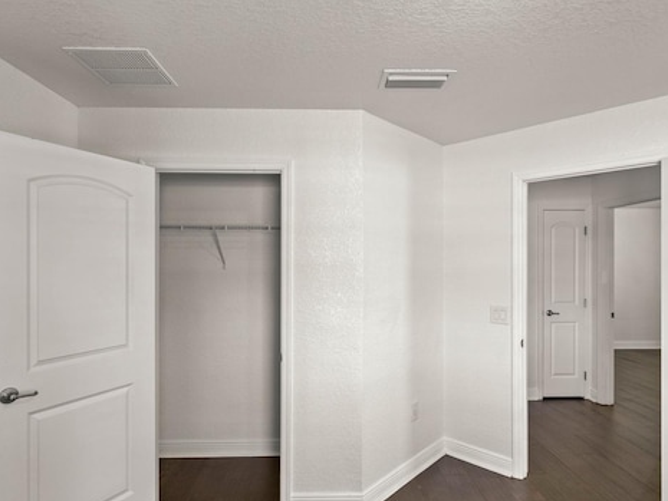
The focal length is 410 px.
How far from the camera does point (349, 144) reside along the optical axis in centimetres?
252

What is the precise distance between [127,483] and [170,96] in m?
2.15

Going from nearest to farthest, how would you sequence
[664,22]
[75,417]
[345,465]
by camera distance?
[664,22], [75,417], [345,465]

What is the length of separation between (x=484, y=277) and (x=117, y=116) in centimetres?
269

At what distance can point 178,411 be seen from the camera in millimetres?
3240

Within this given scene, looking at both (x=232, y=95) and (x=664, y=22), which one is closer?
(x=664, y=22)

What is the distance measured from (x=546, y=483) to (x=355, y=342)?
5.45 feet

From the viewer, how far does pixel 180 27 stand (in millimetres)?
1678

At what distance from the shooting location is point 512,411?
2.84 meters

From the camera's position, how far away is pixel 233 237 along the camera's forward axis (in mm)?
3293

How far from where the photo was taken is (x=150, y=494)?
91.6 inches

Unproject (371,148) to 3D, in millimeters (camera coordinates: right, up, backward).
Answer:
(237, 638, -2590)

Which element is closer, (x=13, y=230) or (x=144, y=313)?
(x=13, y=230)

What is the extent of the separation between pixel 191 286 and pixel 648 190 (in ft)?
13.7

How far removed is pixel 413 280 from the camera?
2.92m

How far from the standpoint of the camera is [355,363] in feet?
8.16

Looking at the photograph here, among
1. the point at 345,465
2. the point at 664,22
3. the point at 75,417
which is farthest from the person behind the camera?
the point at 345,465

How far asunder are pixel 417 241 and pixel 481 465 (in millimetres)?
1712

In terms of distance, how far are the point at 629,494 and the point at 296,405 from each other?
7.25 ft

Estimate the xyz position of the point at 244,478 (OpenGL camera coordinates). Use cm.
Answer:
(-62, -160, -285)

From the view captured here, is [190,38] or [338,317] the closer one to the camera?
[190,38]

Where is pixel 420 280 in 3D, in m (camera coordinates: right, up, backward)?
(0.63, -0.22, -2.98)

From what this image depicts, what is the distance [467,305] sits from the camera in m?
3.10
